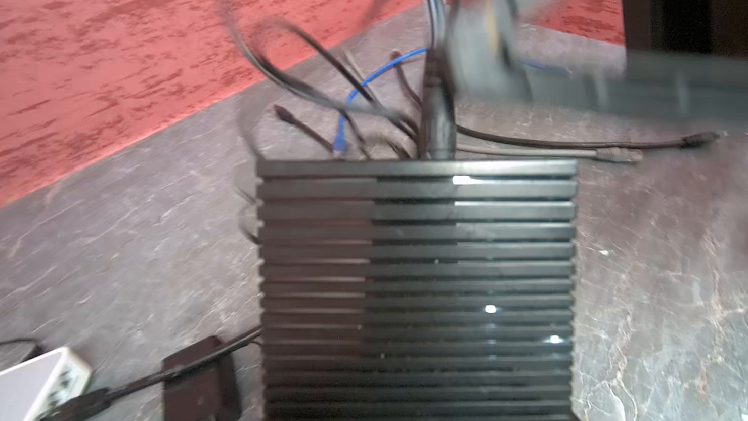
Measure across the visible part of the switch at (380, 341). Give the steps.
Real span ≈ 6.4 cm
Opposite edges: (263, 341), (572, 341)
Span in the image = 572 − 263 = 309 px
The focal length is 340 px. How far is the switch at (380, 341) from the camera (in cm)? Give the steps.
Distance from the camera = focal length × real span ÷ span in the image = 340 × 6.4 ÷ 309 = 7.0 cm
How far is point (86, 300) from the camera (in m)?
0.289
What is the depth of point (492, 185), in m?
0.069
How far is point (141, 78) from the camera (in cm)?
44.2
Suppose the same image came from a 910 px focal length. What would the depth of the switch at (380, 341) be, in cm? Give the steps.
Distance from the camera = focal length × real span ÷ span in the image = 910 × 6.4 ÷ 309 = 18.8 cm
